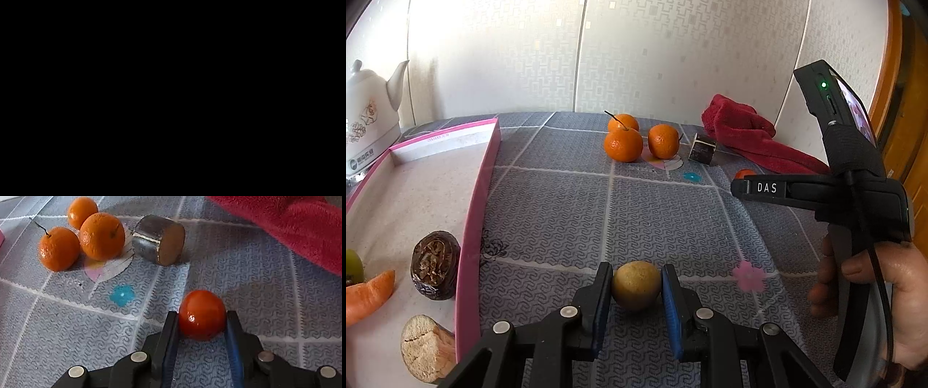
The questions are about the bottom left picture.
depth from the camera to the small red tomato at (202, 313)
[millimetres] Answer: About 107 mm.
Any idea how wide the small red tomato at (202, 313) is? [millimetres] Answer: About 26 mm.
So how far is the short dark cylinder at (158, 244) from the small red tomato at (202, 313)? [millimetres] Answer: About 57 mm.
